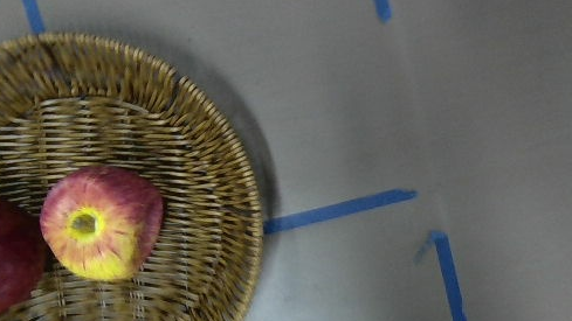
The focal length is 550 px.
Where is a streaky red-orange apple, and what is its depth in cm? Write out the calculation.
Position in the image: (102, 215)
Edges: (86, 276), (113, 168)
Apparent size = sqrt((113 - 86)^2 + (276 - 168)^2) = 111 px
True size: about 7.1 cm
Depth = focal length * true size / apparent size = 550 * 7.1 / 111 = 35.2 cm
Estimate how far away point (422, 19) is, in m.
0.370
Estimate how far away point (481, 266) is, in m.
0.395
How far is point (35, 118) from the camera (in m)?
0.379
